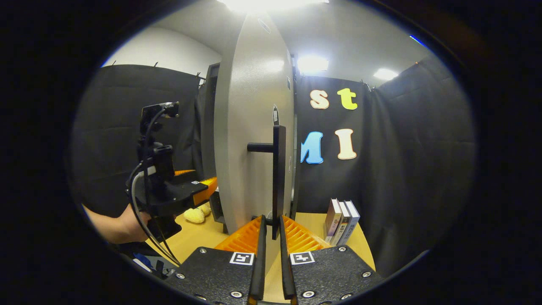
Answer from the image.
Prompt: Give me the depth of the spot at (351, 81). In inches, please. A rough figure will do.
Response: Looks like 41 inches.

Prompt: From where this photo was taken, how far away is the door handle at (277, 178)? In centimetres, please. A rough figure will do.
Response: Close to 12 centimetres.

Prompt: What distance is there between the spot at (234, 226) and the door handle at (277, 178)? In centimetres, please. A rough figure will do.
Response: It comes to 7 centimetres.

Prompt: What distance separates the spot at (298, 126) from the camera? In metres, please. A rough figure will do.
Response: Close to 0.42 metres.

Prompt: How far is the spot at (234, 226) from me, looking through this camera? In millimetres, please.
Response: 115 millimetres.

